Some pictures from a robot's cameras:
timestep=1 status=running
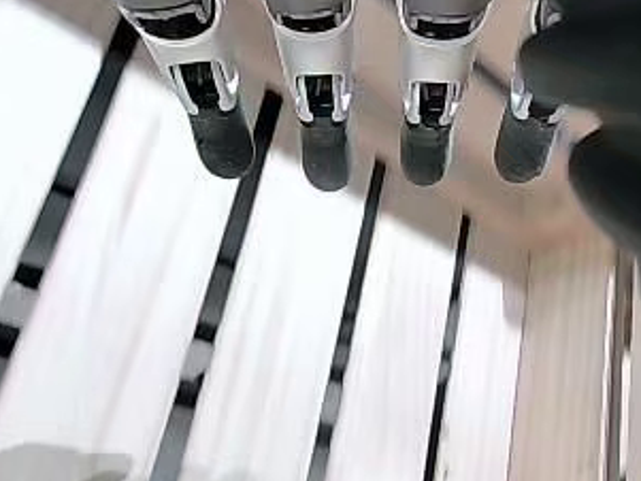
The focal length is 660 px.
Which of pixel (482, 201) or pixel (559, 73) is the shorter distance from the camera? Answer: pixel (559, 73)
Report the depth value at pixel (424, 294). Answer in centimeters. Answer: 39
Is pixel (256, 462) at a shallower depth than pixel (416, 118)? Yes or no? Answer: No
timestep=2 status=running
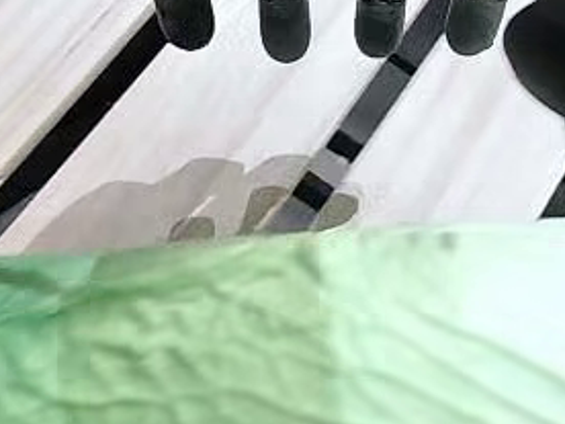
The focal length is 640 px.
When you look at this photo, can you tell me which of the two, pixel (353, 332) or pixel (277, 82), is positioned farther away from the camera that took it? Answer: pixel (277, 82)
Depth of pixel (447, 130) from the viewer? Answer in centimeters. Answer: 24
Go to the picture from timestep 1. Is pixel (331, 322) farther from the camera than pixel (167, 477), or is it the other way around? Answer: pixel (331, 322)
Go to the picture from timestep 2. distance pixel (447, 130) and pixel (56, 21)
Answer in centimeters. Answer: 15
